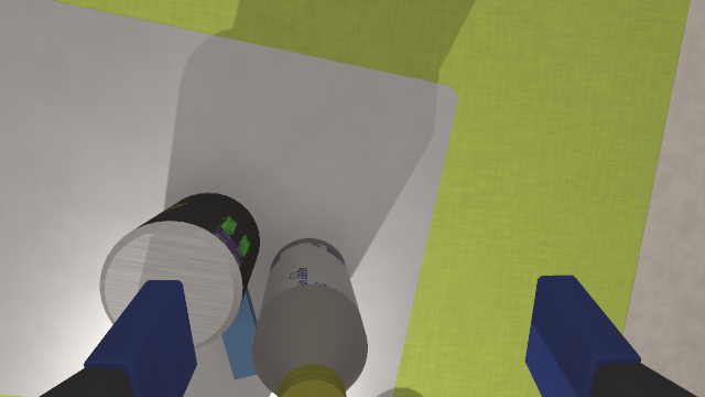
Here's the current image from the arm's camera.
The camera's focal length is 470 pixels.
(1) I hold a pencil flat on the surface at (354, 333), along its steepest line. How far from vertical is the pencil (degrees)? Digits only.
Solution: 26
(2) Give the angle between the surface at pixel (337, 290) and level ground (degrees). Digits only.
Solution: 90
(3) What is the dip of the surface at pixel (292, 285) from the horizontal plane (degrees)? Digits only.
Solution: 90
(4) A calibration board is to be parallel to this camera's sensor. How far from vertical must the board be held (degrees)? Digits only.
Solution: 79
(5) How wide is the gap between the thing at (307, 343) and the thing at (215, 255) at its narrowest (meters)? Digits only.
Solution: 0.012
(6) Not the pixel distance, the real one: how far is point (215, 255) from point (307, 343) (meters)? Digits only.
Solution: 0.070
